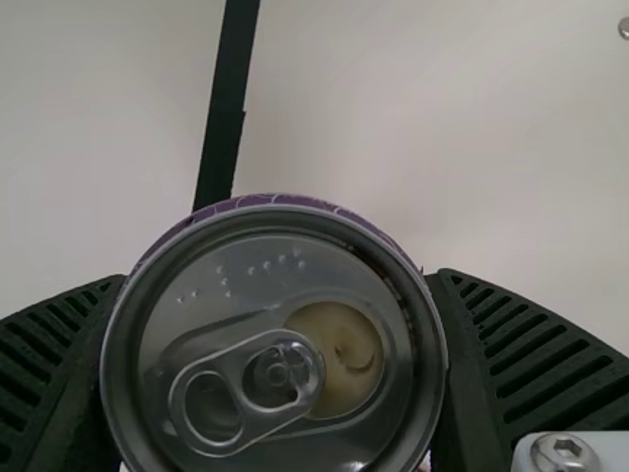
Camera-to-spot at column 32, row 386 range (cm)? Digits only.
=> 8
Camera-to-spot at column 356, row 267 range (cm)? Digits only.
=> 9
Camera-to-spot at column 438, row 286 range (cm)? Digits only.
=> 11
